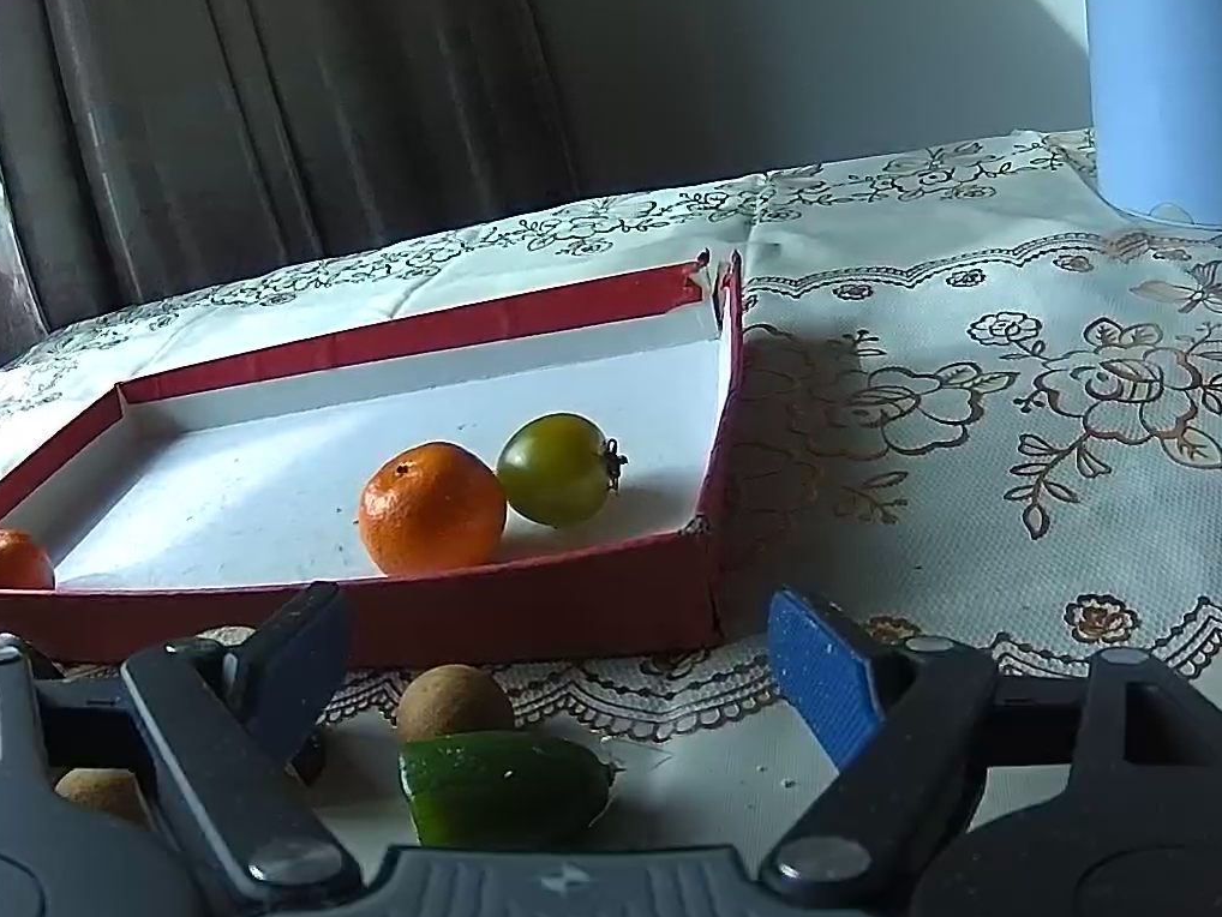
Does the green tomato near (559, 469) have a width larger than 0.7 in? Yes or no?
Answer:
Yes.
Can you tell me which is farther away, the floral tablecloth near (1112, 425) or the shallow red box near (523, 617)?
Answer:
The floral tablecloth.
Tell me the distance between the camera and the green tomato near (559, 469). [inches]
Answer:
10.3 in.
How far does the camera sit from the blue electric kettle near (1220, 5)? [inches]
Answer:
12.3 in.
